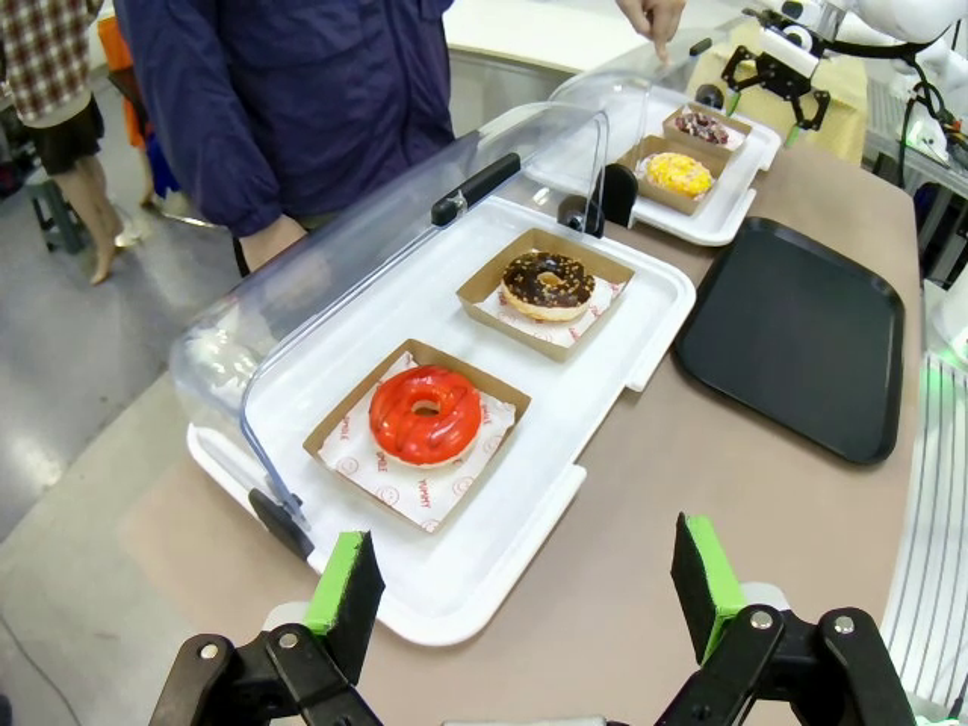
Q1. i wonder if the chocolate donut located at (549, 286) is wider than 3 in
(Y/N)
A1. Y

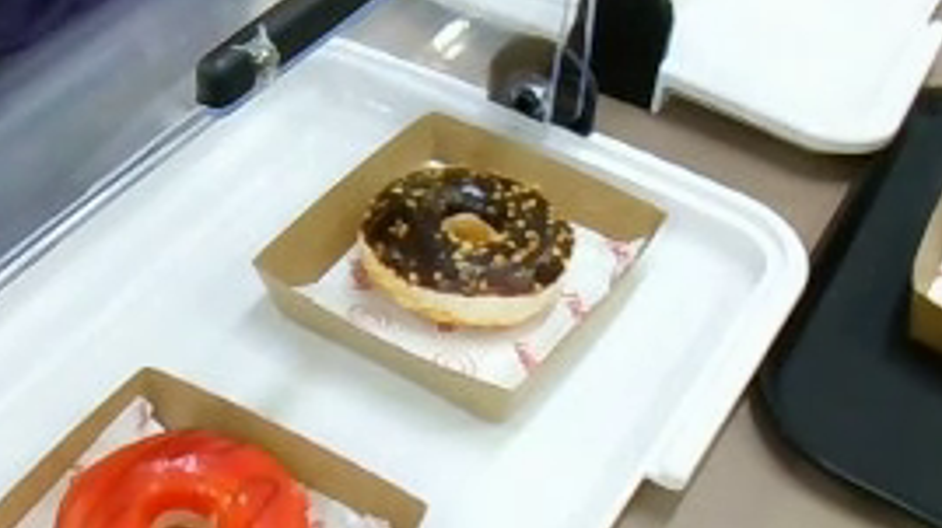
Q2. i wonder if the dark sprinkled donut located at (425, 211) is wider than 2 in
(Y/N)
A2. Y

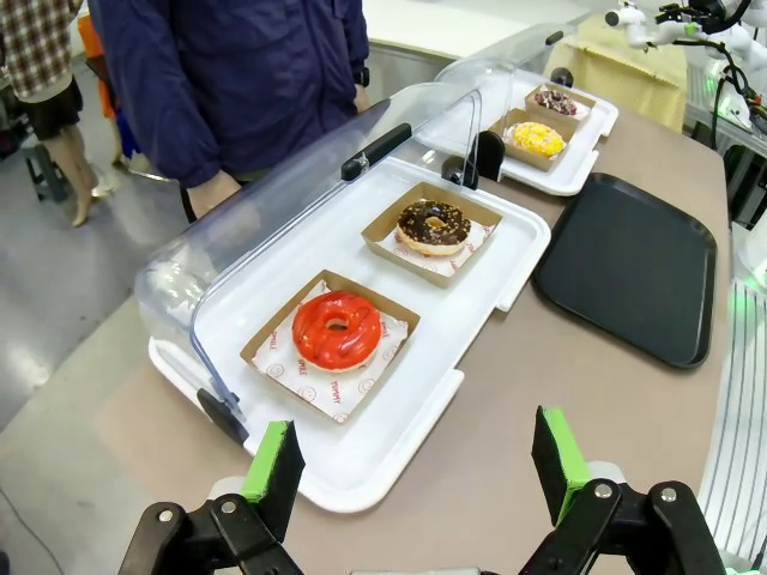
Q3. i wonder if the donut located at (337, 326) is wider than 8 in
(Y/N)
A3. N

